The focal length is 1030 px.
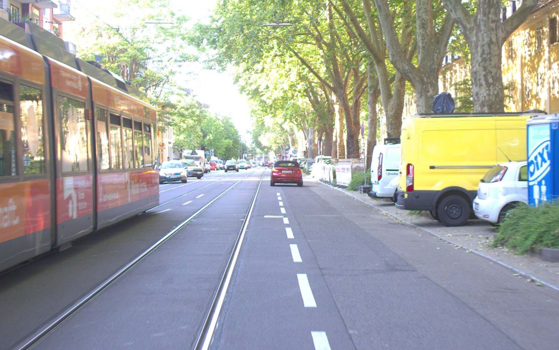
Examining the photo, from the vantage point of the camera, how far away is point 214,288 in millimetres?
12373

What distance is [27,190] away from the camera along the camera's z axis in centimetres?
1231

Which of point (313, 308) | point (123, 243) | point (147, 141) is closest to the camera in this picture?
point (313, 308)

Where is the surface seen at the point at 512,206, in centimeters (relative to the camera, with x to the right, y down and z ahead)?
(464, 63, 2057)

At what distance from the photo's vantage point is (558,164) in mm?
18662

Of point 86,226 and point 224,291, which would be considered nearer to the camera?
point 224,291

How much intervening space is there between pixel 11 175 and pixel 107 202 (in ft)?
21.8

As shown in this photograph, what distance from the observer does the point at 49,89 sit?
1374 centimetres

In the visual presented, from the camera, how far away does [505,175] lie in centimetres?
2106

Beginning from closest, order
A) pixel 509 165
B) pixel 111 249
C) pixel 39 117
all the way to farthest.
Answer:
pixel 39 117 < pixel 111 249 < pixel 509 165

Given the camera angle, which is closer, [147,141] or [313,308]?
[313,308]

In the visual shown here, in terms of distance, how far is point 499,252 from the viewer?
663 inches

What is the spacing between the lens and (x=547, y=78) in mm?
65256

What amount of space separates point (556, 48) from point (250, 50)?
761 inches

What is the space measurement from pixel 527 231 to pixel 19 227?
850 centimetres

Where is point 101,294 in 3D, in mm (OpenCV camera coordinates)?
(-2070, 1375, 12029)

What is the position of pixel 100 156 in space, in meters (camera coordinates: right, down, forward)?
(-3.03, -0.31, 17.46)

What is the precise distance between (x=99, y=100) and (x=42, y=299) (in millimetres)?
6985

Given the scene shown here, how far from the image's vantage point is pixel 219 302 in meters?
11.1

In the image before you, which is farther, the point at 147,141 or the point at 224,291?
the point at 147,141

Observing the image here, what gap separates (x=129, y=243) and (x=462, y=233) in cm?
690

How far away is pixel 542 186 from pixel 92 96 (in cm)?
845

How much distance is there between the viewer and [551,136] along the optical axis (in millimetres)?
18980
